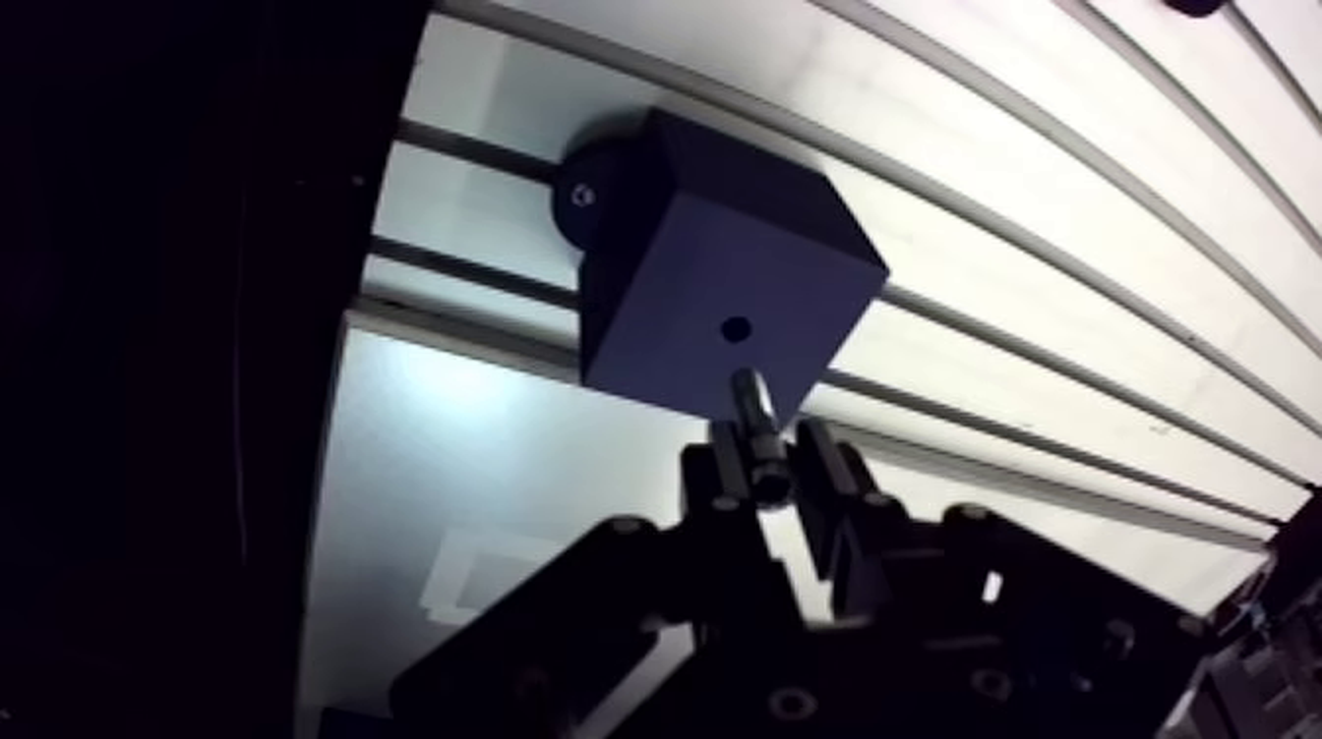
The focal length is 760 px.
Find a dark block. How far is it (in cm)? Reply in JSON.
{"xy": [732, 274], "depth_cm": 22.0}
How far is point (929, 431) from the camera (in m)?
0.37
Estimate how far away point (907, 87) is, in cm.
25.3
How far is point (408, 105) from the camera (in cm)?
24.5
